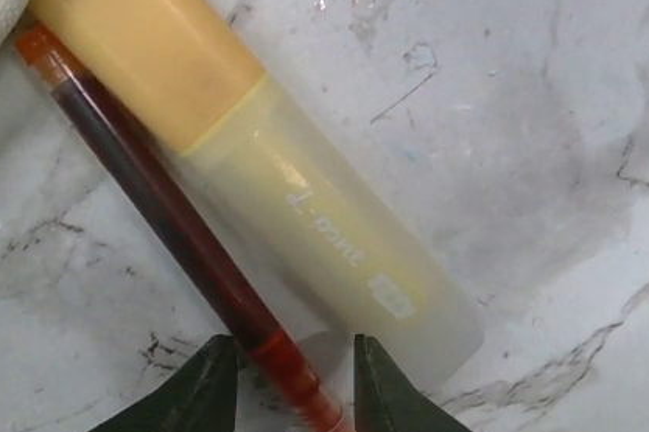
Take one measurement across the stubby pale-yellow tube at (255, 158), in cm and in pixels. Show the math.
True span ~ 2.4 cm
Endpoints: (212, 200), (302, 114)
Span in the image = sqrt((302 - 212)**2 + (200 - 114)**2) = 124 px
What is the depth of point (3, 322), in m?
0.141
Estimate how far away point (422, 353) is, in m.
0.155
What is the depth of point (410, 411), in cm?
9.7
